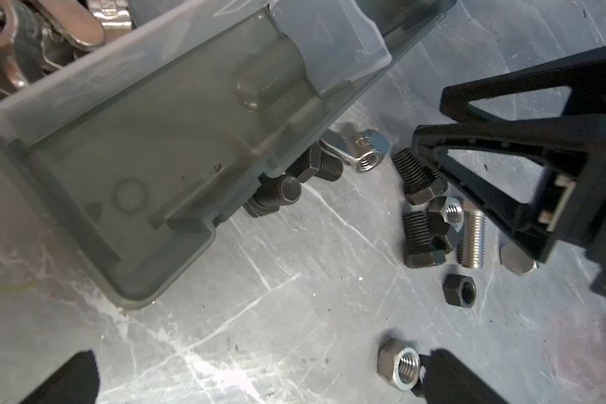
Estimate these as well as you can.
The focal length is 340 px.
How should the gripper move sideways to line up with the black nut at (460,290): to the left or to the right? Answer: right
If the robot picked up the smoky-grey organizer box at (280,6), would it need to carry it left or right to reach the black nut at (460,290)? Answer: right
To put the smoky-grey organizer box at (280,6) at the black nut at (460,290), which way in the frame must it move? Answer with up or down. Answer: down
